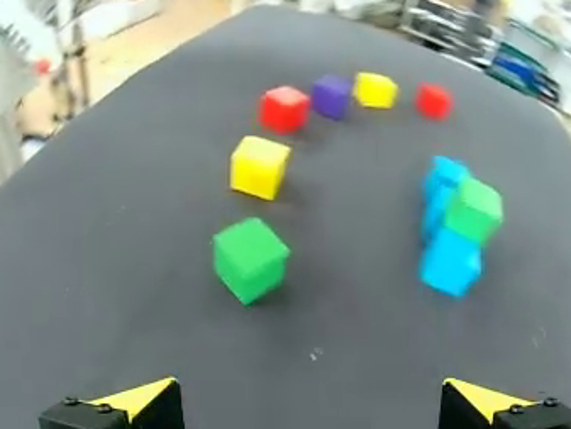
Operator: The arm must reach the yellow cube at [258, 160], starting from the green cube at [473, 216]; which direction across the image is that, left or right?
Robot: left
Operator: To drag the yellow cube at [258, 160] away from the green cube at [473, 216], should I pull it rightward in the picture?
Robot: no
